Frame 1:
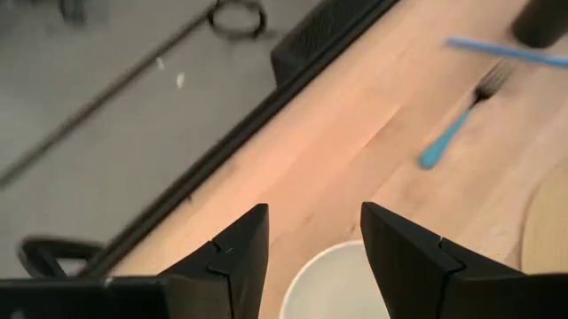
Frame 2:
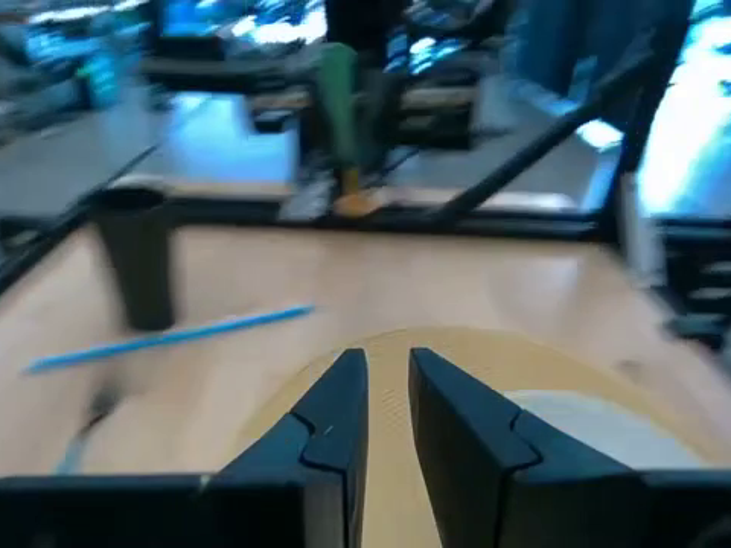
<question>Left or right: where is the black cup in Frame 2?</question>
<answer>left</answer>
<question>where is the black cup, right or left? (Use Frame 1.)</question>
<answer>right</answer>
